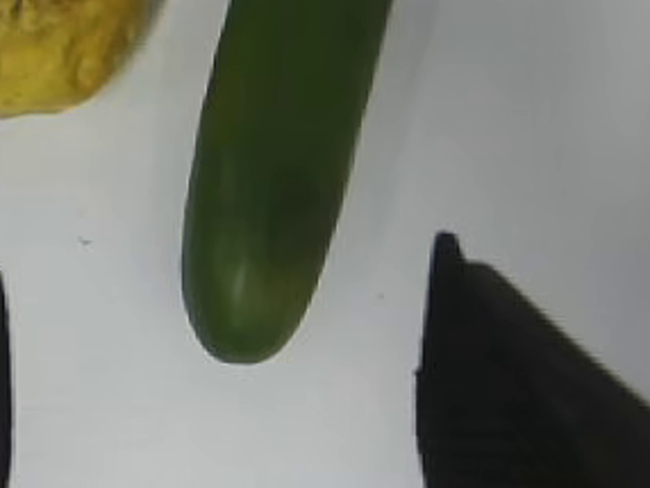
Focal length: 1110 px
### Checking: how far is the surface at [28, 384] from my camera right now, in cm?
It's about 33.7 centimetres away.

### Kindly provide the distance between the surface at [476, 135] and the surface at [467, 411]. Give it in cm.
It's about 24.1 centimetres.

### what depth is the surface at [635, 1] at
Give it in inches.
The camera is 13.5 inches from the surface at [635, 1].

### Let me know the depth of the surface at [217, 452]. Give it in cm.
That's 33.5 centimetres.

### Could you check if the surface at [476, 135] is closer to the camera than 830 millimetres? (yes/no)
Yes.

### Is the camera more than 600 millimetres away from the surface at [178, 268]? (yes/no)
No.

